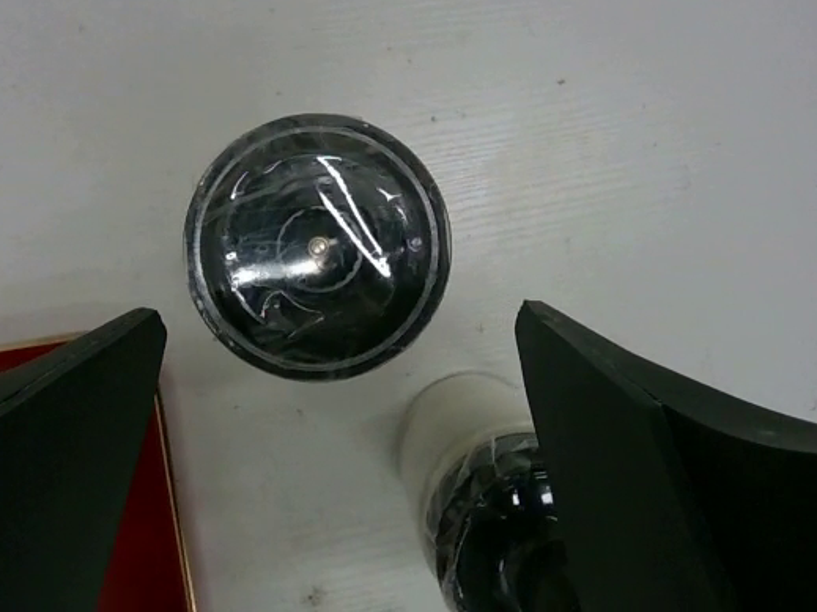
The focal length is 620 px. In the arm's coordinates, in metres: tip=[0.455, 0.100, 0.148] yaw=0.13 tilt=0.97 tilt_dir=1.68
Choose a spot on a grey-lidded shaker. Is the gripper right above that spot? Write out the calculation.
Grey-lidded shaker: at (317, 243)
Going straight down, the gripper lands at: (337, 320)
Offset right in the image ≈ -0.005 m
Offset up in the image ≈ 0.019 m
Image right, in the arm's axes = (cos(yaw), sin(yaw)) = (cos(0.13), sin(0.13)) = (0.992, 0.130)
Image up, in the arm's axes = (-sin(yaw), cos(yaw)) = (-0.130, 0.992)
Move = offset right × image right + offset up × image up = -0.005 × (0.992, 0.130) + 0.019 × (-0.130, 0.992) = (-0.007, 0.018) m
Goal = tip + move = (0.455, 0.100) + (-0.007, 0.018) = (0.448, 0.118) m
Distance to move = √((-0.007)² + 0.018²) = 0.019 m
Lined up (within 0.02 m)? 0.019 < 0.02, so yes
